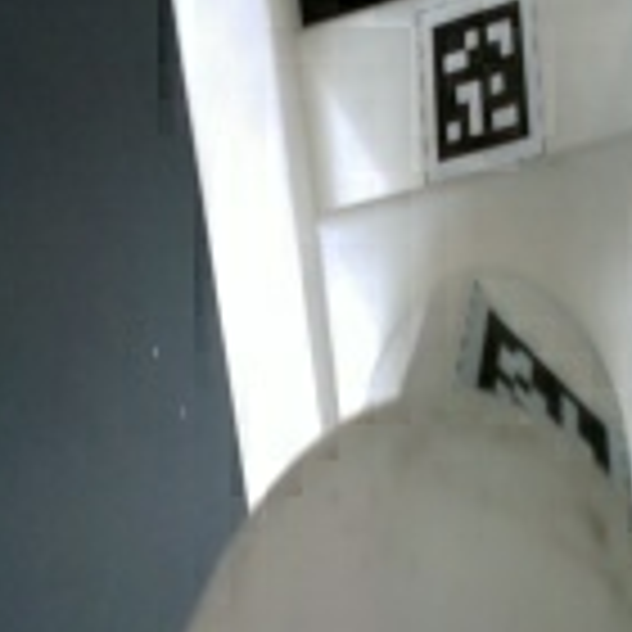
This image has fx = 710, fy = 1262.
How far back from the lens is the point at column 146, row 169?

The point at column 146, row 169 sits about 20 centimetres away.

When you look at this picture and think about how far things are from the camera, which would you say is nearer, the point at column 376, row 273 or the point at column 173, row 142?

The point at column 376, row 273 is closest.

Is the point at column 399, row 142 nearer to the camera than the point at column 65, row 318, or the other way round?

Looks like the point at column 399, row 142.

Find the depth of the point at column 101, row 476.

22 centimetres from the camera.

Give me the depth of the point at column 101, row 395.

Estimated at 21 centimetres.

